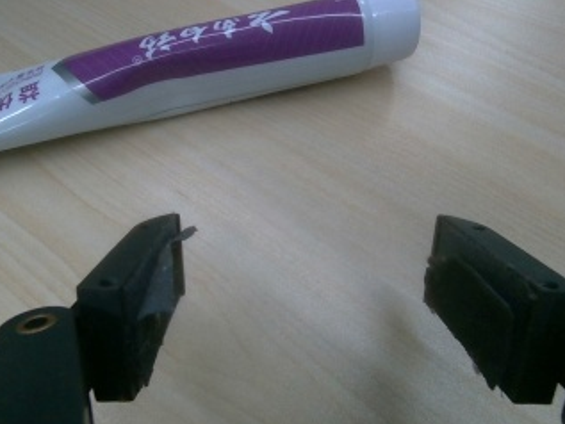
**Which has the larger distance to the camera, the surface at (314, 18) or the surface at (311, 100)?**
the surface at (311, 100)

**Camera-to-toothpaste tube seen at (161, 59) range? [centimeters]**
13.5 cm

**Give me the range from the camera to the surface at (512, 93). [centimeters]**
16.8 cm

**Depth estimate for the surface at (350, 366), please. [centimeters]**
11.8 cm

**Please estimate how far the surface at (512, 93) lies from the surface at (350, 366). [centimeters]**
13.4 cm

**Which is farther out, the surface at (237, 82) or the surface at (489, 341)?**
the surface at (237, 82)

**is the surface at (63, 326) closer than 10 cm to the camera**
yes

